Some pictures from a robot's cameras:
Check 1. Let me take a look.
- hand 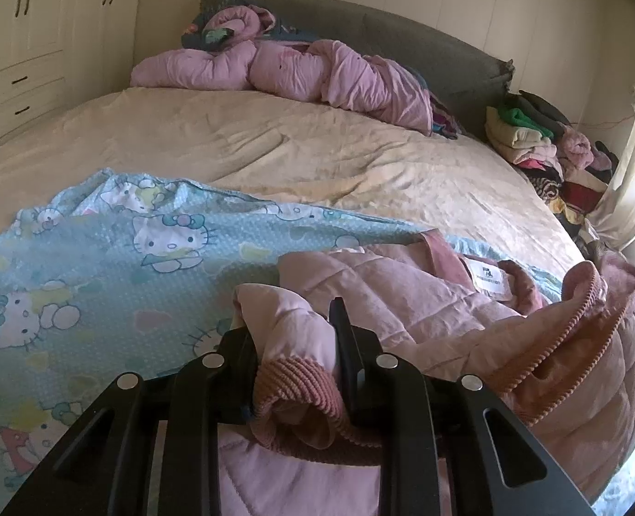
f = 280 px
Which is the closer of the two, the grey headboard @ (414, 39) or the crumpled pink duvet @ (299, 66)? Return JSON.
{"answer": "crumpled pink duvet"}
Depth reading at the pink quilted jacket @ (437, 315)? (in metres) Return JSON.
{"answer_m": 0.214}
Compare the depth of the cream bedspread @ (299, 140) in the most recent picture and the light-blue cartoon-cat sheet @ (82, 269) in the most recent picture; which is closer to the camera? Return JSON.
{"answer": "light-blue cartoon-cat sheet"}
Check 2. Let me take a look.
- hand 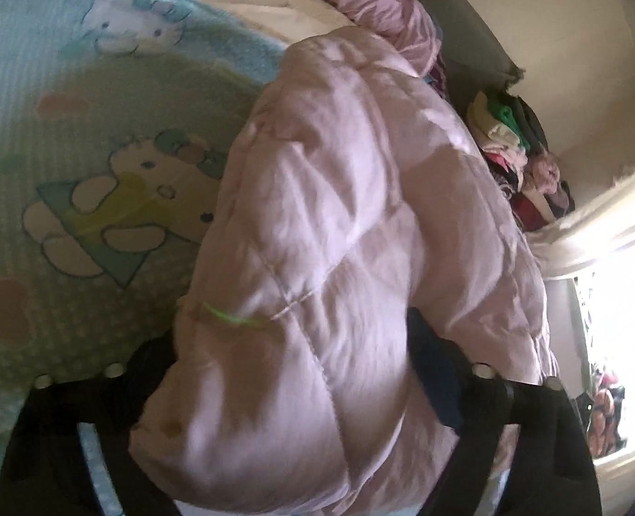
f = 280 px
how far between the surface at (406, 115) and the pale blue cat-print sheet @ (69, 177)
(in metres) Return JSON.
{"answer_m": 0.166}
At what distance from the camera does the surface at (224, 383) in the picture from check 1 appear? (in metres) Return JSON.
{"answer_m": 0.073}
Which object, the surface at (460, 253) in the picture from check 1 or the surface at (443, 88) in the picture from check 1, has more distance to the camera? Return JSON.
{"answer": "surface at (443, 88) in the picture from check 1"}
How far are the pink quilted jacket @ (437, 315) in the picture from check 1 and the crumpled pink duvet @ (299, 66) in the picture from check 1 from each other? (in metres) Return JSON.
{"answer_m": 1.105}
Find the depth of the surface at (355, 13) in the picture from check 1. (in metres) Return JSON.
{"answer_m": 1.253}
